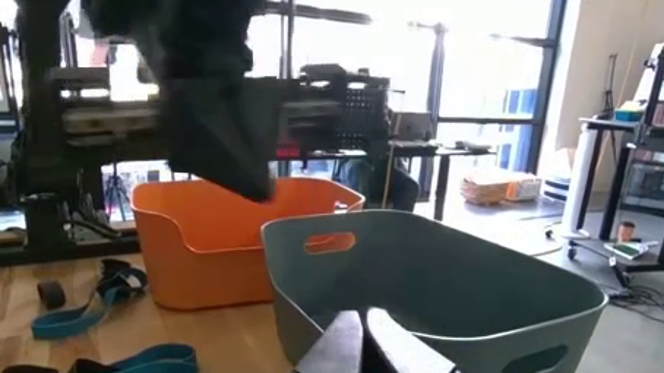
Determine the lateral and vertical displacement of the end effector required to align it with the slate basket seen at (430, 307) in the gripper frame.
10.6 cm right and 17.7 cm down

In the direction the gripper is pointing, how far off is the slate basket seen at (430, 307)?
35.1 cm

